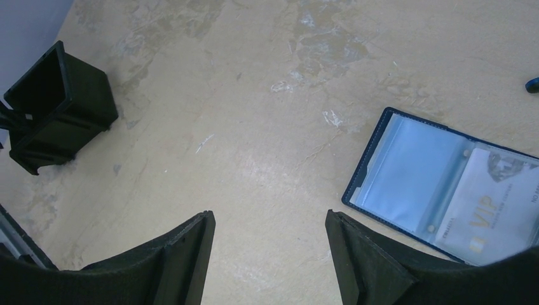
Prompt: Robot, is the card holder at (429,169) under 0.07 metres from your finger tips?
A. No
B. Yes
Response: A. No

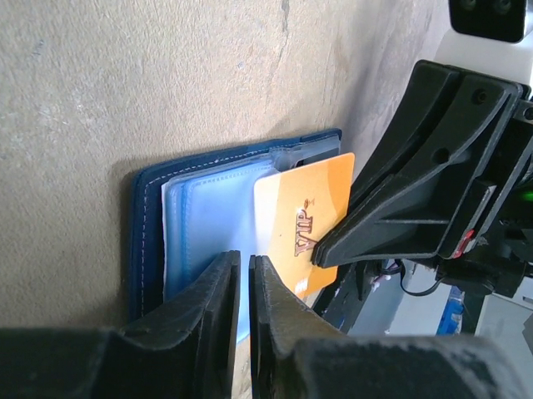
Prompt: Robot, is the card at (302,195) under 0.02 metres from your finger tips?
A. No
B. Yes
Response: A. No

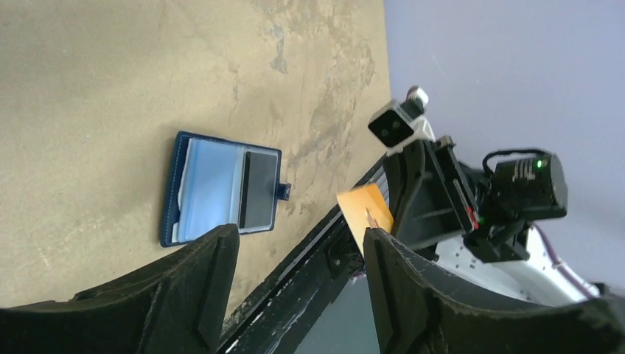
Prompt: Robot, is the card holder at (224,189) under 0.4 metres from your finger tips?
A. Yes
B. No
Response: A. Yes

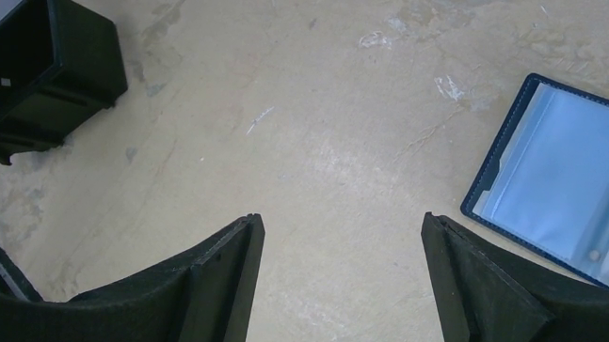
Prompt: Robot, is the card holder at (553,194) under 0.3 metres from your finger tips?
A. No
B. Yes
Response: B. Yes

